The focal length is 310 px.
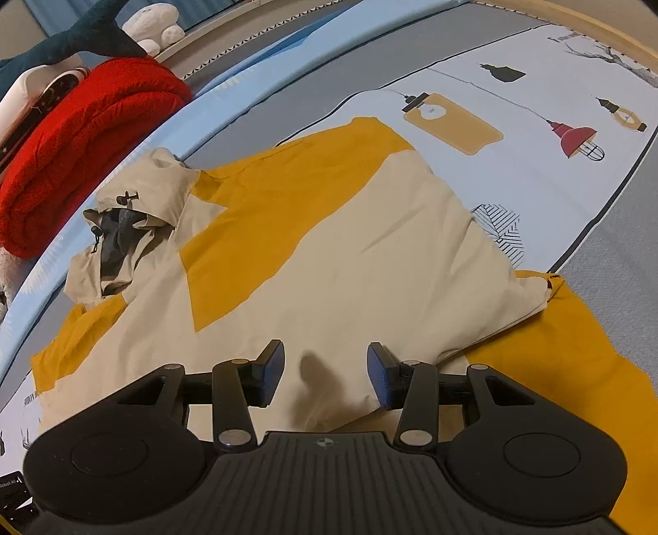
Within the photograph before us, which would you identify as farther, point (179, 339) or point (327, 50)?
point (327, 50)

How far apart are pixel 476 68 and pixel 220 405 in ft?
1.619

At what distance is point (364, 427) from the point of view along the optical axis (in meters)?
0.169

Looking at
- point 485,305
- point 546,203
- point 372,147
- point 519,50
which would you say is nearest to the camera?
point 485,305

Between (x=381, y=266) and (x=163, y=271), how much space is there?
20.6 cm

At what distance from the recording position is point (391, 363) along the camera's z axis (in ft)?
0.345

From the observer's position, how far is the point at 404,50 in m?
0.429

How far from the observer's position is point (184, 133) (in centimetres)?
48.2

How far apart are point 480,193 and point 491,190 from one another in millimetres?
11

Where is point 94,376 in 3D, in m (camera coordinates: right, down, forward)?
(-0.253, 0.108, 0.249)

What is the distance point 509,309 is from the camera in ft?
0.519

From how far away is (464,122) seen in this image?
0.284 m

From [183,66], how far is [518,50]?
100.9 cm

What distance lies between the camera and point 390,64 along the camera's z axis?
407 millimetres

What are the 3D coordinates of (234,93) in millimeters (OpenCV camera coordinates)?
(-183, -355, 503)

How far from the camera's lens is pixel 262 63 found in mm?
540

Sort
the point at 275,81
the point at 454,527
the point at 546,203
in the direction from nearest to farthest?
the point at 454,527
the point at 546,203
the point at 275,81

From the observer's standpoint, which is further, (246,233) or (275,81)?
(275,81)

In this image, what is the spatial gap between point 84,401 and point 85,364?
0.148 feet

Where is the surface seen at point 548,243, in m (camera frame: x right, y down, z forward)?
(0.169, -0.026, 0.192)

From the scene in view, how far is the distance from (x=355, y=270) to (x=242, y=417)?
15.0 cm

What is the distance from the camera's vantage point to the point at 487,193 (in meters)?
0.233

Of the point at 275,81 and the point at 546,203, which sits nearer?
the point at 546,203
